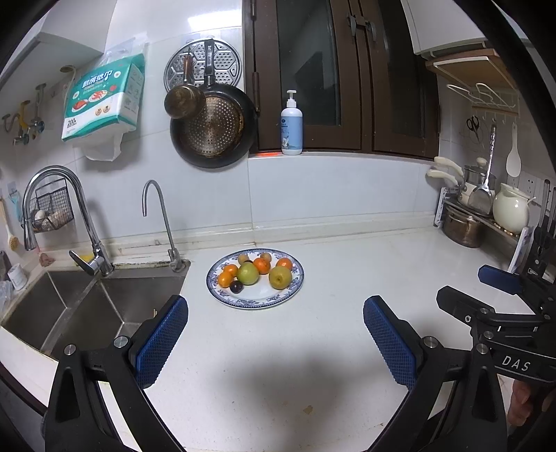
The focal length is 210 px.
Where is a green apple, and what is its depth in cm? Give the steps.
Position in the image: (247, 273)
Endpoints: (239, 267), (257, 280)
Size in the image = sqrt((257 - 239)^2 + (280 - 267)^2) = 22 px
Physical size: about 4.6 cm
Distance from the camera = focal length * physical size / size in the image = 210 * 4.6 / 22 = 43.9 cm
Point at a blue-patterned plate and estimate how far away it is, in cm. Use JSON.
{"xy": [259, 295], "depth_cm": 42.3}
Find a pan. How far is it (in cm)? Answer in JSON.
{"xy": [215, 138], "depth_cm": 46.4}
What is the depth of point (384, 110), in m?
0.563
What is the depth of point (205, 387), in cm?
24.0
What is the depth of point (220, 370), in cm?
27.0
